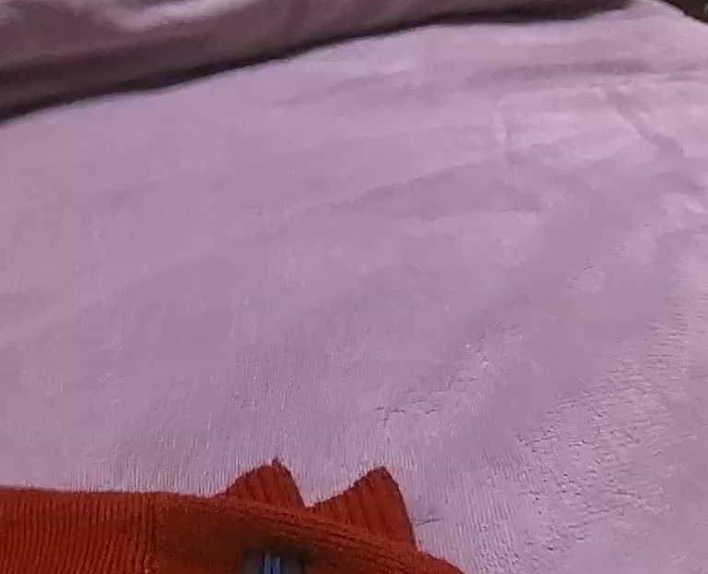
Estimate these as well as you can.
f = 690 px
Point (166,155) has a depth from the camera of 0.400 metres.
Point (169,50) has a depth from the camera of 0.546 metres.
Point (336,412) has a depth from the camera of 0.202 metres.
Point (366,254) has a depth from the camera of 0.273 metres.
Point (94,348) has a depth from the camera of 0.247 metres.
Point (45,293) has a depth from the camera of 0.288 metres.
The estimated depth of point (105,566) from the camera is 0.138 metres.
